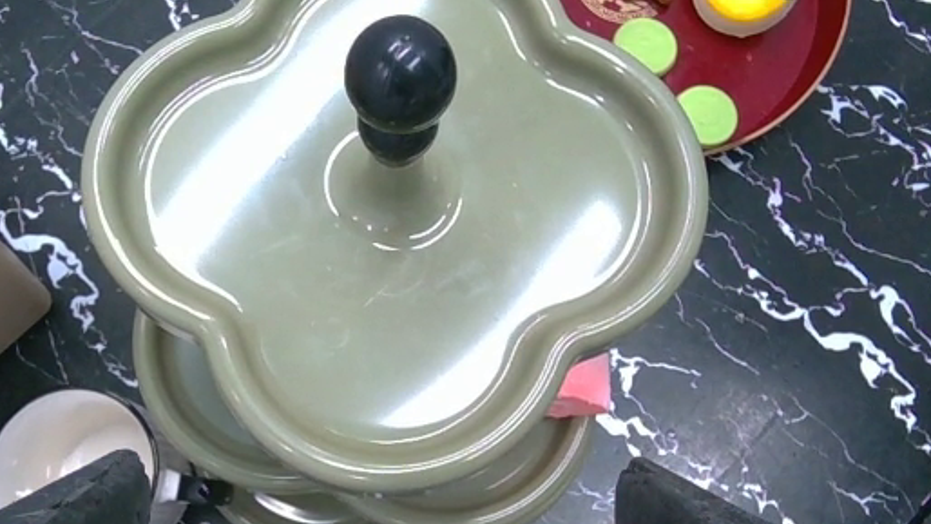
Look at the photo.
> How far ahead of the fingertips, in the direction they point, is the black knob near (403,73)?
10.0 centimetres.
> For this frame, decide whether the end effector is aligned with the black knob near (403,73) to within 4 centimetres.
Yes.
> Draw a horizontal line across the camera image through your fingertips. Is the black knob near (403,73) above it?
Yes.
